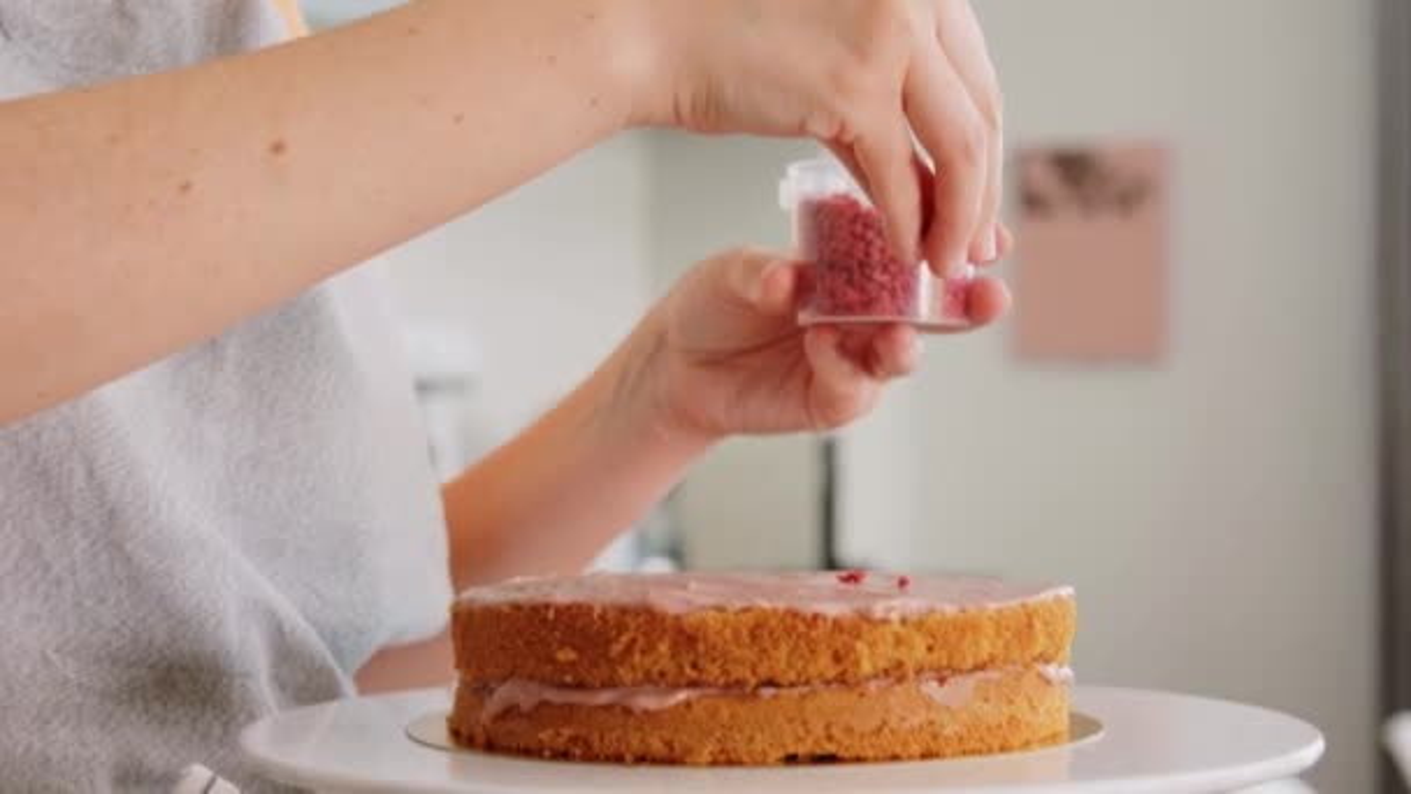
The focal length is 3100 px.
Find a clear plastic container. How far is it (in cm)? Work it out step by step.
Location: (859, 258)
Opposite edges: (783, 179), (941, 330)
Apparent span = √((941 - 783)² + (330 - 179)²) = 219 px
Real span ≈ 7.2 cm
Depth = focal length × real span / apparent span = 3100 × 7.2 / 219 = 101.9 cm
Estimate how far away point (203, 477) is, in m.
0.926
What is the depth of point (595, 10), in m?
0.799
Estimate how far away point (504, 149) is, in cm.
79.0
